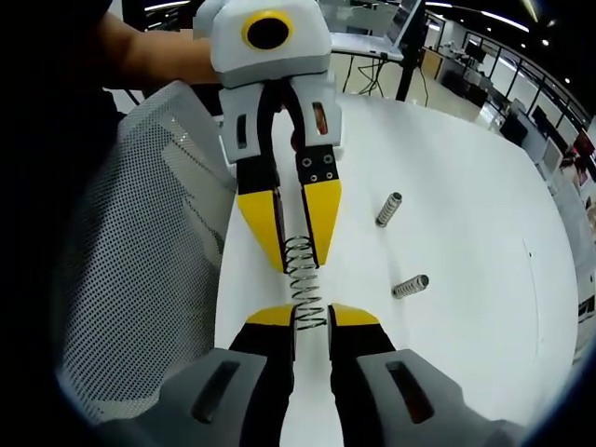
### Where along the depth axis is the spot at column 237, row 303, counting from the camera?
0.191 meters.

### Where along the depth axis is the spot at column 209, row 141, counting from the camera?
0.237 meters.

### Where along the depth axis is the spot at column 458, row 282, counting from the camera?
0.194 meters.

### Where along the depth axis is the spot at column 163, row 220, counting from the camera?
0.174 meters.

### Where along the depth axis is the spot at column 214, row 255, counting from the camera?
0.242 meters.

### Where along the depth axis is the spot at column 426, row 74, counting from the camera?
2.810 meters.

